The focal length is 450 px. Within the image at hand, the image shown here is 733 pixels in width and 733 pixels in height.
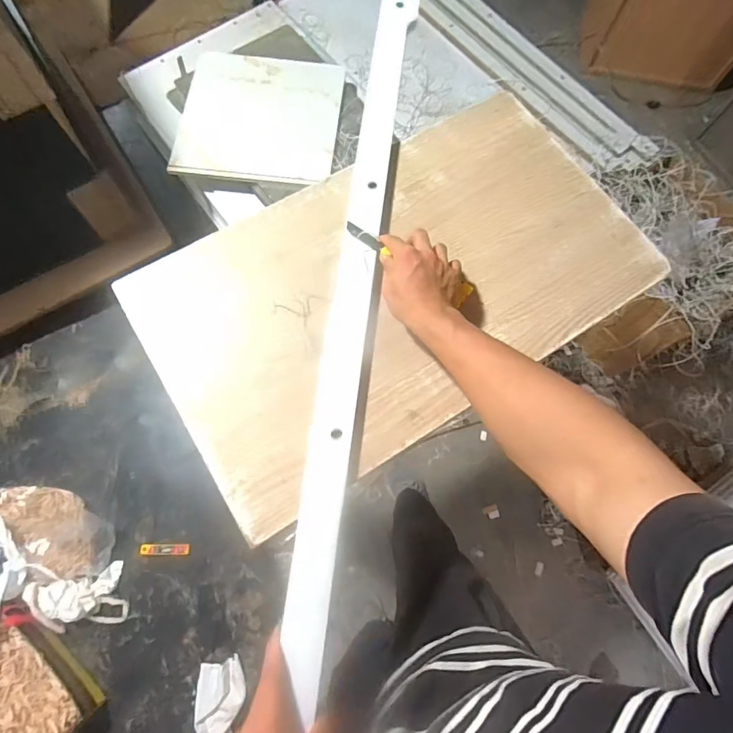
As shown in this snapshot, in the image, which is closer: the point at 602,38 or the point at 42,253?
the point at 42,253

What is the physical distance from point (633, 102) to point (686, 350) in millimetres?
1085

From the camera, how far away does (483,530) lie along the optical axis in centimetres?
138.5

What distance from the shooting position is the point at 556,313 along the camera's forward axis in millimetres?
586

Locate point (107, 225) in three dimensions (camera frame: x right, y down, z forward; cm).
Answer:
(-81.4, -44.4, 141.1)

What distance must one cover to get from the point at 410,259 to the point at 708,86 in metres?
1.866

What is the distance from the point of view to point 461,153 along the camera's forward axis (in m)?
0.653

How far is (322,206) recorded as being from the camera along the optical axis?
2.059 feet

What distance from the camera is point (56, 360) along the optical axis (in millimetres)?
1386

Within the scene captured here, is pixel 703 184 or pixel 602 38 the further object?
pixel 602 38

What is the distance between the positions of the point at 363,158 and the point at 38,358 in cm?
129.2

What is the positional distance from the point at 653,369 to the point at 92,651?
71.41 inches

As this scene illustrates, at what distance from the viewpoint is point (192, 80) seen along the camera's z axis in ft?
4.327

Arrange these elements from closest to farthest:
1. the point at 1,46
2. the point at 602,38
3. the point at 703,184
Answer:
the point at 1,46 < the point at 703,184 < the point at 602,38

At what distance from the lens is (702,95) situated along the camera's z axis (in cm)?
161.6

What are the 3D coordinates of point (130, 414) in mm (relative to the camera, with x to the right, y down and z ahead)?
(-703, 142, 1333)

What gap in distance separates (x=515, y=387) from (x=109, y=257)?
1541 millimetres

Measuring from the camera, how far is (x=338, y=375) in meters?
0.545

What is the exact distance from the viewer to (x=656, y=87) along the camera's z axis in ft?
5.501

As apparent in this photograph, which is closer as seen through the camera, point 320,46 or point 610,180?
point 610,180

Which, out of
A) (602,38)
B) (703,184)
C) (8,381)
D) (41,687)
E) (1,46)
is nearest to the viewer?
(1,46)

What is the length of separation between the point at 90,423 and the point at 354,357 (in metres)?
1.143

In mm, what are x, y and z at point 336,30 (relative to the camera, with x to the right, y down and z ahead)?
(-96, -1066, 1423)
